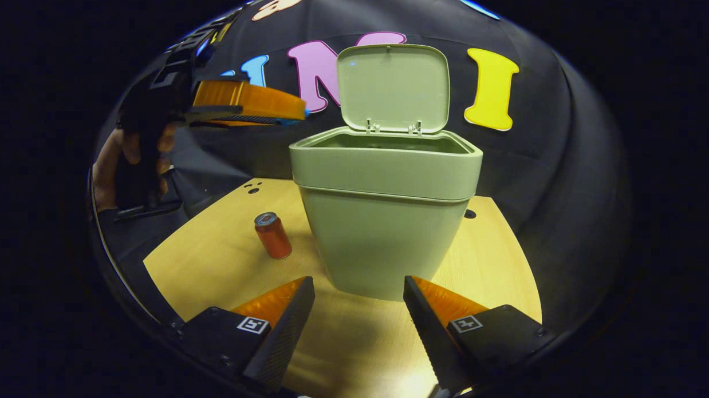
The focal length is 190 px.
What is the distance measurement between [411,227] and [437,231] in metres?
0.028

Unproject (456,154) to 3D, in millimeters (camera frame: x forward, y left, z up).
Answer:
(127, -80, 41)

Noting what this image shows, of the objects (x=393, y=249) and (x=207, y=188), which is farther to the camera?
(x=207, y=188)

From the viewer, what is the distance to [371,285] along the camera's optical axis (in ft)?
0.860

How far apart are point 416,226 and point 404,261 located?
0.066 meters

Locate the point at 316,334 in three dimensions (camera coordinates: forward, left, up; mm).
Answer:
(227, 67, -260)

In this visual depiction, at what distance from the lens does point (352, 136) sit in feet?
1.057

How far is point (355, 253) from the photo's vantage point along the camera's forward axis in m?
0.226

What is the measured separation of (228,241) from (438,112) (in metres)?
0.638

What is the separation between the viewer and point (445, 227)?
0.542 feet

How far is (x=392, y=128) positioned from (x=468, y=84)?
0.999ft

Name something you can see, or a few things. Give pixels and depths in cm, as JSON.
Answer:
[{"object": "counter", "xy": [220, 261], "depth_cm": 37.6}]

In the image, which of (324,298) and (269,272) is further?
(269,272)

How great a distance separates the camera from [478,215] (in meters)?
0.479

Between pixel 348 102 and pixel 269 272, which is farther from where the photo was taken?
pixel 269 272

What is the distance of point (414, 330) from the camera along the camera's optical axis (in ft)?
0.722

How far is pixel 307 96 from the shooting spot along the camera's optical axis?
467 mm

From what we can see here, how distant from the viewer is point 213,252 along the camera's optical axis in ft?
1.312
